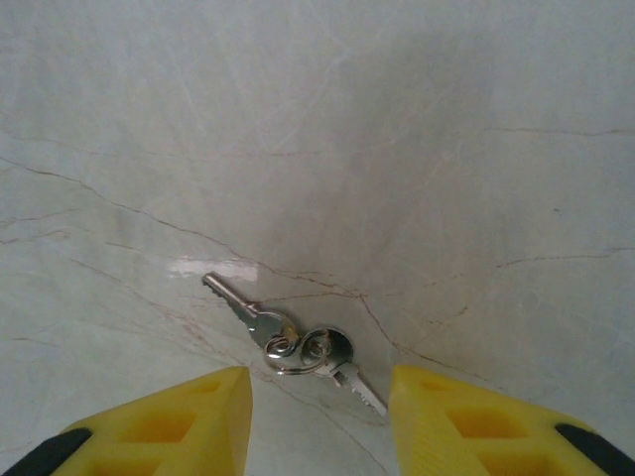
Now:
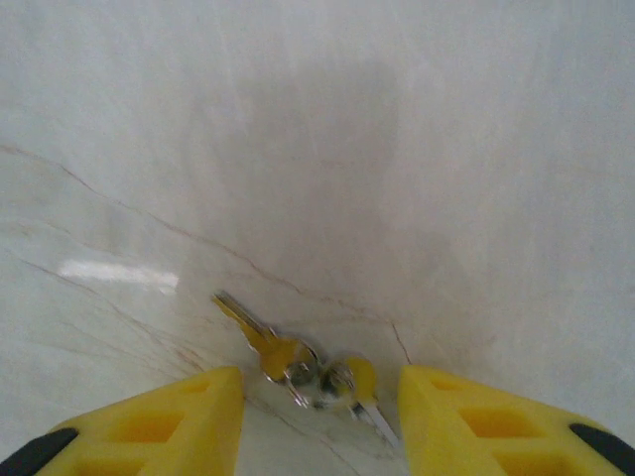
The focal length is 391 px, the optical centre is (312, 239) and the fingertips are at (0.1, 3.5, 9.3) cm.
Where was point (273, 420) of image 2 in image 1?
[270, 387]
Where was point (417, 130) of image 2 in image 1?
[352, 114]
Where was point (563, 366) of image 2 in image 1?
[546, 335]
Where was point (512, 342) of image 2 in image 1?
[486, 312]
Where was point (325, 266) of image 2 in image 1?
[292, 248]
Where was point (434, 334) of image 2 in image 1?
[403, 306]
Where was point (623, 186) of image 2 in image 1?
[580, 140]
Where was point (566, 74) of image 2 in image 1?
[492, 33]
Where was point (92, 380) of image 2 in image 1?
[128, 351]
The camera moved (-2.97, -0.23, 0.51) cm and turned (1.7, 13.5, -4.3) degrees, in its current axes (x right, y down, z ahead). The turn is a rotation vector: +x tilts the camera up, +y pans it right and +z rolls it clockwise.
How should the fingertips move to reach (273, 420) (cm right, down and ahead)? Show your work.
Same point in image 1: (270, 387)
Lens distortion: small
Without the rotation = (270, 387) rotated by (-1.7, -13.5, 4.3) degrees = (159, 402)
Parallax in x = 159 - 273 = -114 px
Pixels from centre = 159 - 312 = -153 px
Depth = (focal length * move right - pixels from centre * move ahead) / parallax = (391 * (-2.97) - (-153) * 0.51) / (-114) = (-1161.27 - (-78.03)) / (-114) = -1083.24 / (-114) = 9.5 cm
Right of the camera = (x - centre x) * depth / focal length = (273 - 312) * 9.5 / 391 = -0.9 cm
Down from the camera = (y - centre y) * depth / focal length = (420 - 239) * 9.5 / 391 = 4.4 cm
Offset = (right, down, depth) - fingertips = (-0.9, 4.4, 9.5) - (0.1, 3.5, 9.3) = (-1.0, 0.9, 0.2) cm
Is that point where the fingertips would close? yes
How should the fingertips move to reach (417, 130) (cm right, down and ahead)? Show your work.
Same point in image 1: (352, 114)
Lens distortion: small
Without the rotation = (352, 114) rotated by (-1.7, -13.5, 4.3) degrees = (268, 126)
Parallax in x = 268 - 417 = -149 px
Pixels from centre = 268 - 312 = -44 px
Depth = (focal length * move right - pixels from centre * move ahead) / parallax = (391 * (-2.97) - (-44) * 0.51) / (-149) = (-1161.27 - (-22.44)) / (-149) = -1138.83 / (-149) = 7.6 cm
Right of the camera = (x - centre x) * depth / focal length = (417 - 312) * 7.6 / 391 = 2.0 cm
Down from the camera = (y - centre y) * depth / focal length = (130 - 239) * 7.6 / 391 = -2.1 cm
Offset = (right, down, depth) - fingertips = (2.0, -2.1, 7.6) - (0.1, 3.5, 9.3) = (1.9, -5.6, -1.7) cm
Is that point where the fingertips would close? no
